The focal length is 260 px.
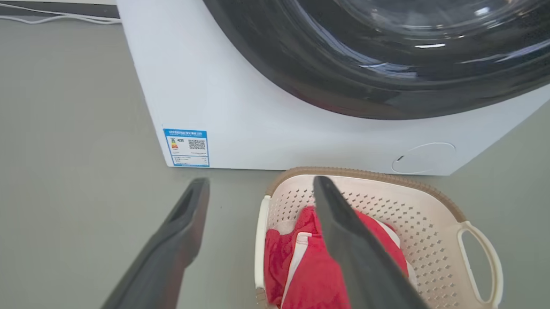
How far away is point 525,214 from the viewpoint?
0.68 m

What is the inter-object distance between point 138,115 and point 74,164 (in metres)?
0.19

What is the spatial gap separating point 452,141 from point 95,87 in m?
0.88

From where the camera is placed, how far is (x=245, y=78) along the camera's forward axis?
0.38 metres

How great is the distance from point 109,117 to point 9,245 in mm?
344

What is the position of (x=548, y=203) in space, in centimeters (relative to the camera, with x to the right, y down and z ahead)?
(76.3, 13.7, 71.9)

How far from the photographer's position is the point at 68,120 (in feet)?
2.02

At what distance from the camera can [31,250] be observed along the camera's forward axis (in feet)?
1.43

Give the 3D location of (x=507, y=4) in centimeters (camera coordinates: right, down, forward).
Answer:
(26.6, -17.2, 30.1)

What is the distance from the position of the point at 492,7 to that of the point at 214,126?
0.41m

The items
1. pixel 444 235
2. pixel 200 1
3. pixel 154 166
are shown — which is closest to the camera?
pixel 200 1

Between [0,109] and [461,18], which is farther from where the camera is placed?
[0,109]

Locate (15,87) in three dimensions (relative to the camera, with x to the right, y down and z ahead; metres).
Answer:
(-0.695, -0.181, 0.651)

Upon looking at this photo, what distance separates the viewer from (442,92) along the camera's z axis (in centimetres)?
34.2

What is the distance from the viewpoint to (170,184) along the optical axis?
55.7cm

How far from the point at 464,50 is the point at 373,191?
22.8 cm

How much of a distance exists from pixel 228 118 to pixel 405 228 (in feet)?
1.19

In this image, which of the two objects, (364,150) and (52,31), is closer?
(364,150)

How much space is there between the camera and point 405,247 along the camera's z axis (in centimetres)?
46.9

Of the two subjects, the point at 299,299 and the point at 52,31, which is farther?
the point at 52,31

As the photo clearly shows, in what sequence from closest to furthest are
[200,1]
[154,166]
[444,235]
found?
1. [200,1]
2. [444,235]
3. [154,166]

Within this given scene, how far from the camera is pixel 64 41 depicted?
790 mm

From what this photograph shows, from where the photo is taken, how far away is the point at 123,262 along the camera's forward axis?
44.4 cm
